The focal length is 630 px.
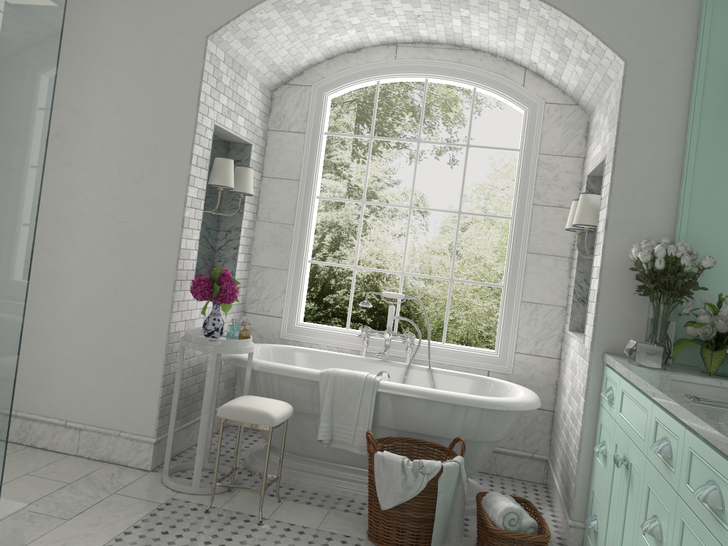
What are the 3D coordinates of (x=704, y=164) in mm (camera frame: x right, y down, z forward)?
(1798, -433, 3330)

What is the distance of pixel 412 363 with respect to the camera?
4.84 meters

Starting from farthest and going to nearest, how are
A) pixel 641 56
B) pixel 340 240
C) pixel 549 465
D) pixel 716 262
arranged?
pixel 340 240
pixel 549 465
pixel 641 56
pixel 716 262

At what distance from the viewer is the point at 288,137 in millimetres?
5115

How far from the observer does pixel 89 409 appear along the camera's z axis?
4.03 m

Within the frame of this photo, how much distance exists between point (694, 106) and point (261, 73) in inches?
117

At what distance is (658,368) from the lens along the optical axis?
2995mm

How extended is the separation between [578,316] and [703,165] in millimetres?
1408

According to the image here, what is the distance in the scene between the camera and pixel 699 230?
3322 mm

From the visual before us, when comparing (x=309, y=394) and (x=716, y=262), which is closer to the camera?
(x=716, y=262)

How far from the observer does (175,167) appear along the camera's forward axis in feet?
13.1

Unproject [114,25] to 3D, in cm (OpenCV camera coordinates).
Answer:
(-162, -144, 410)

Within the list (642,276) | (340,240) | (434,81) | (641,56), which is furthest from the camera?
(340,240)

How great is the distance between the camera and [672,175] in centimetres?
341

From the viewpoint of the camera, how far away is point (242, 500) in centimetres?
366

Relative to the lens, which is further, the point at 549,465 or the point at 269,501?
the point at 549,465

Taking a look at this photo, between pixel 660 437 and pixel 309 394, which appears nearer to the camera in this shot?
pixel 660 437

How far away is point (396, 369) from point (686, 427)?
2.69 metres

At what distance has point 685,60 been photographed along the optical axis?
342cm

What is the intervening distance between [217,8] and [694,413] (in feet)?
11.3

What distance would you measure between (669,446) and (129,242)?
323cm

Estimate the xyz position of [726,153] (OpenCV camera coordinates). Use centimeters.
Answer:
(191, -49, 331)

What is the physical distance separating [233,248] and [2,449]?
7.75 feet
